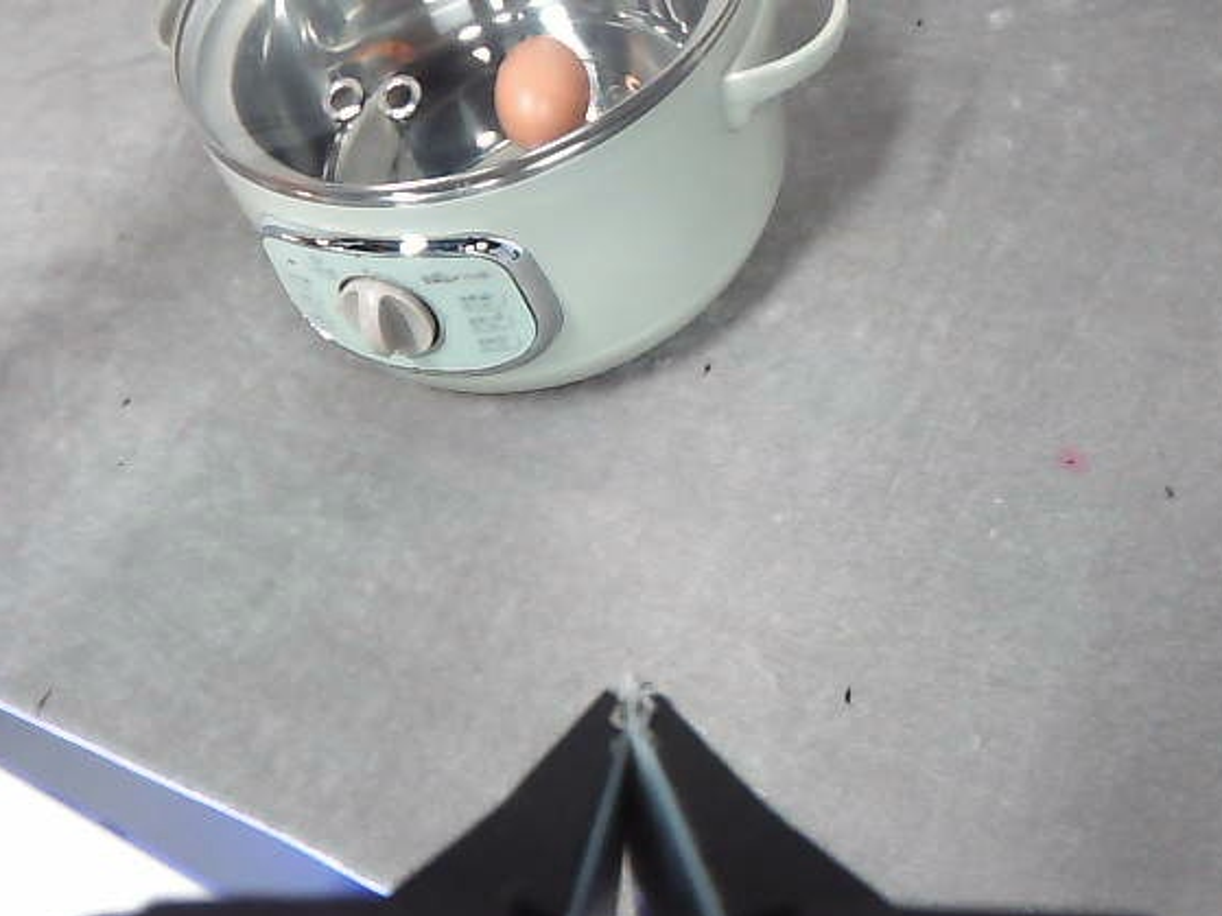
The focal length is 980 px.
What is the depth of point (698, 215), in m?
0.389
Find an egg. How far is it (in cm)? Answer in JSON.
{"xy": [541, 90], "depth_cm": 42.7}
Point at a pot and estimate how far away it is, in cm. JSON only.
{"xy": [497, 243], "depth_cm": 35.4}
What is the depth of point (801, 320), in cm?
45.0
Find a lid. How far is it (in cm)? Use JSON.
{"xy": [451, 99], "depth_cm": 47.9}
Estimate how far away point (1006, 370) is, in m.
0.418
